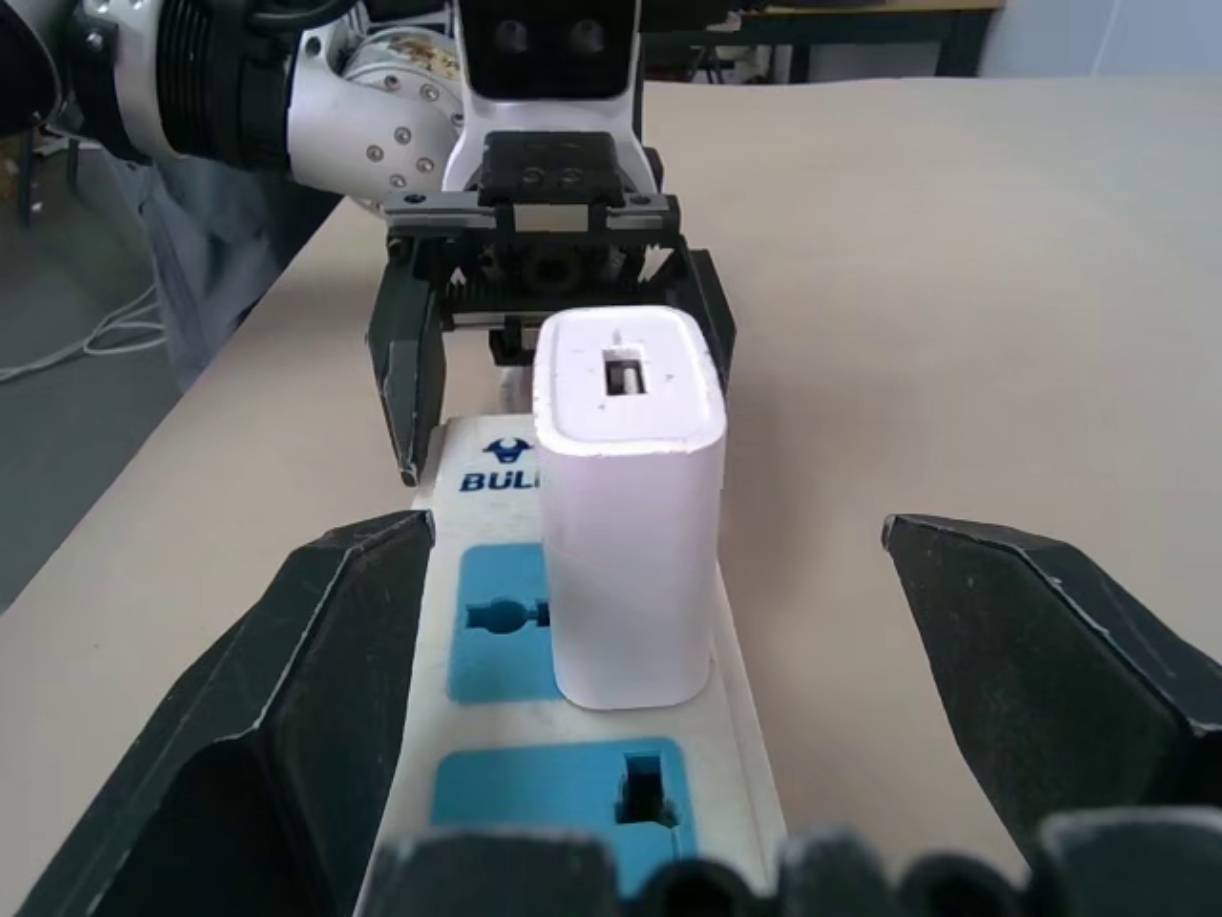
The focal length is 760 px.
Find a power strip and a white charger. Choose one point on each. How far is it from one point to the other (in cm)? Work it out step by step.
Power strip: pixel (673, 782), depth ≈ 10.1 cm
White charger: pixel (631, 405), depth ≈ 9.7 cm
Offset in the image plane ≈ 5.1 cm
Depth offset = 10.1 − 9.7 = 0.4 cm
Distance = √(offset in the image plane² + depth offset²) = √(5.1² + 0.4²) = 5.1 cm
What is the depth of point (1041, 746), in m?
0.073
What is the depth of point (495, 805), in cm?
9.9
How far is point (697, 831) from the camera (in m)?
0.096
